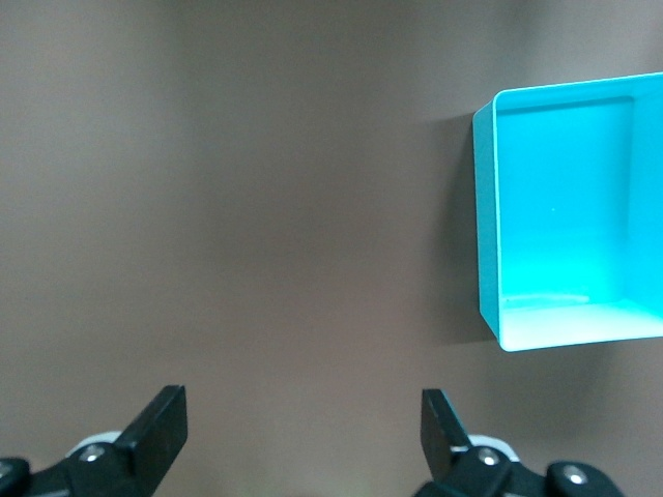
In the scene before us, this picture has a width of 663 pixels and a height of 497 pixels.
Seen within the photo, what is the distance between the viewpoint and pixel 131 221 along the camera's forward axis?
22.79 inches

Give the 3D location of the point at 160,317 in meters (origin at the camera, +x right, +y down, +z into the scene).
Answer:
(-0.266, 0.102, 0.610)

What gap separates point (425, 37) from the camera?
530 mm

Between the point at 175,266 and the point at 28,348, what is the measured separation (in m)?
0.277

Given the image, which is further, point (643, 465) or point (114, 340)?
point (643, 465)

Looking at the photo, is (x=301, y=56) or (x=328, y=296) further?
(x=328, y=296)

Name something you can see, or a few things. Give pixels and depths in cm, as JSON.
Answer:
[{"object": "box", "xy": [487, 223], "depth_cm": 52.6}]

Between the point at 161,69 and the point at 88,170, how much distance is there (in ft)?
0.576

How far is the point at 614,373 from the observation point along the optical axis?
634mm

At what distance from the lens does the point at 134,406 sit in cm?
64.2

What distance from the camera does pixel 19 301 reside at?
60.4cm

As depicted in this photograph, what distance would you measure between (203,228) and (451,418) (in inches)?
20.33

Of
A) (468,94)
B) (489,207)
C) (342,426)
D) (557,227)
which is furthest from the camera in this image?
(342,426)

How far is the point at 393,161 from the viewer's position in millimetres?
563

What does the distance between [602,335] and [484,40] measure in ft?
1.376

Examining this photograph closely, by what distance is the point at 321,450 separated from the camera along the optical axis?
661 millimetres

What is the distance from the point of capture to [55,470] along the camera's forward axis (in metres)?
0.103

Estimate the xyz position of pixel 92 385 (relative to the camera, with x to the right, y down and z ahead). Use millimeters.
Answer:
(-386, 216, 634)
